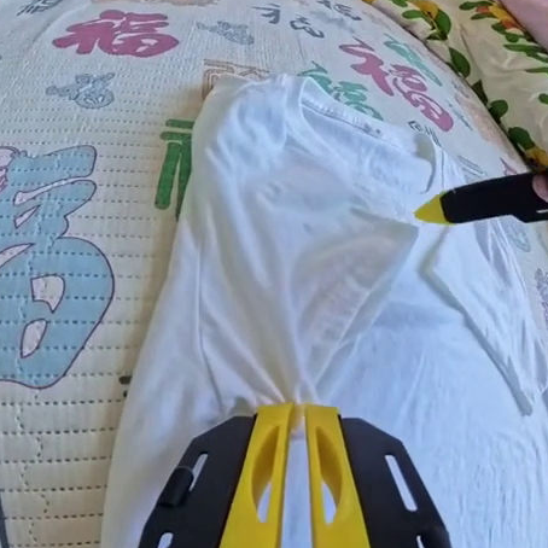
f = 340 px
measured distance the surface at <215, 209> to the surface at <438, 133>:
36.7 centimetres
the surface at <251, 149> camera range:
24.5 centimetres
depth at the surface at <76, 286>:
15.8 centimetres
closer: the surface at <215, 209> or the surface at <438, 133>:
the surface at <215, 209>
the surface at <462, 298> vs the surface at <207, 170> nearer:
the surface at <207, 170>
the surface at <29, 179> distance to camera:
18.0 centimetres
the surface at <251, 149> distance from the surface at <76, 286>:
15.0 centimetres
